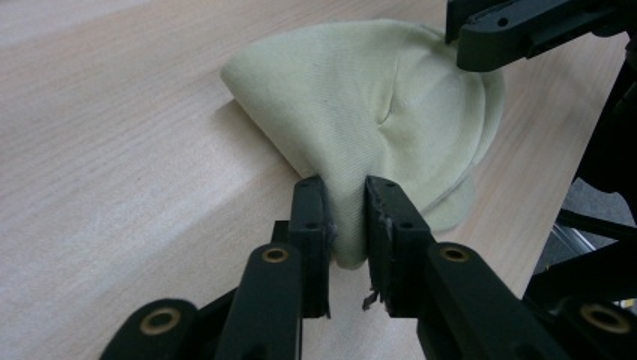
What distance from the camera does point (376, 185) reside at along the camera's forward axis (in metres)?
0.089

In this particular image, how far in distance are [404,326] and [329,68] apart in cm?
9.2

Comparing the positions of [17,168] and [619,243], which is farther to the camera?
[619,243]

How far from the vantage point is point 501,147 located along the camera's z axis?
0.173 metres

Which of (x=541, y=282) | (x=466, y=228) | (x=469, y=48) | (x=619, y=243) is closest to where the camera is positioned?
(x=469, y=48)

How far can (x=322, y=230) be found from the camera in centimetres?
6.9

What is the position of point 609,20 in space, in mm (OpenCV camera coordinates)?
(92, -50, 102)

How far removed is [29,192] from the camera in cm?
8.9

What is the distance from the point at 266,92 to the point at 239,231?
0.150 ft

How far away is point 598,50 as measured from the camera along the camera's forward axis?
0.908 ft

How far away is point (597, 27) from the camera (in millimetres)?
103

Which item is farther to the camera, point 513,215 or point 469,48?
point 513,215

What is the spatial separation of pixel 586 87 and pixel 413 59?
0.188 meters

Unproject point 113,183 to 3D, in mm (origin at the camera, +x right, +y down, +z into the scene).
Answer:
(-61, 1, 98)

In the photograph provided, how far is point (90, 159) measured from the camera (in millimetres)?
98

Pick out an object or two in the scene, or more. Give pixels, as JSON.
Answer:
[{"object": "cloth", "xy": [361, 105]}]

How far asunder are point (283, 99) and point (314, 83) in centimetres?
1.2

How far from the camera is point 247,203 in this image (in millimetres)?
111
